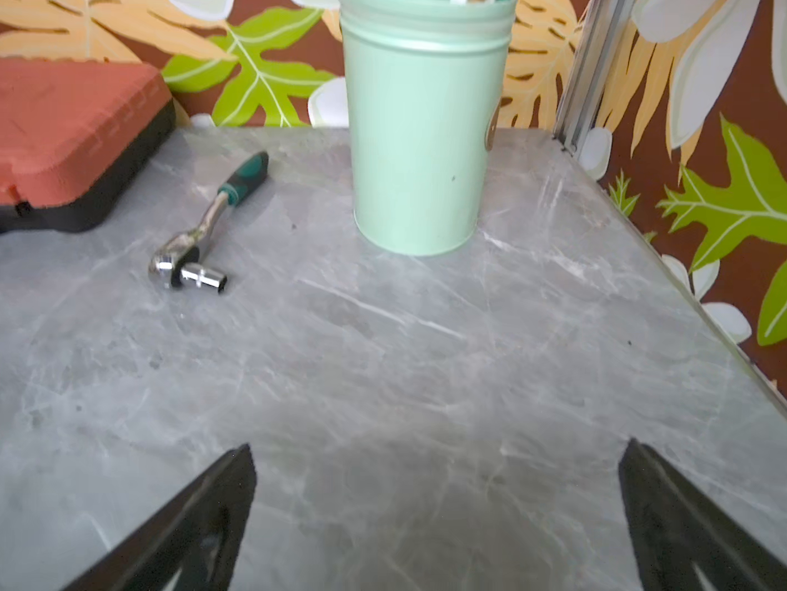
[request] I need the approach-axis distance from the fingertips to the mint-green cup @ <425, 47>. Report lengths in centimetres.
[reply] 15.5 centimetres.
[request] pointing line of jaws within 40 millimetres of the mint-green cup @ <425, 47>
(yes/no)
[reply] No.
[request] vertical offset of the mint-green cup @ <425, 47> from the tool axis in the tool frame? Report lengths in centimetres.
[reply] Up: 9.2 centimetres.
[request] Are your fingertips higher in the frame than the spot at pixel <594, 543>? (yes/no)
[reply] Yes.
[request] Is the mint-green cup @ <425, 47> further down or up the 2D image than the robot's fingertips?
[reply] Up.
